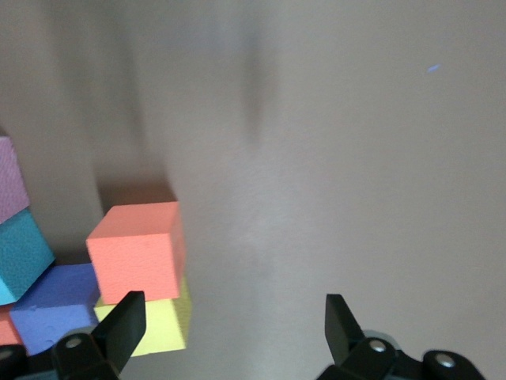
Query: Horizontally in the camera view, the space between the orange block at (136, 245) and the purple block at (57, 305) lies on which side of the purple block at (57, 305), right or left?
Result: right
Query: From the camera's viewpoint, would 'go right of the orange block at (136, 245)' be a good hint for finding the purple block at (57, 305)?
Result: no
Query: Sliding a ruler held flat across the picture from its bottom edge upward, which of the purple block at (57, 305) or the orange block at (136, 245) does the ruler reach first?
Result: the purple block
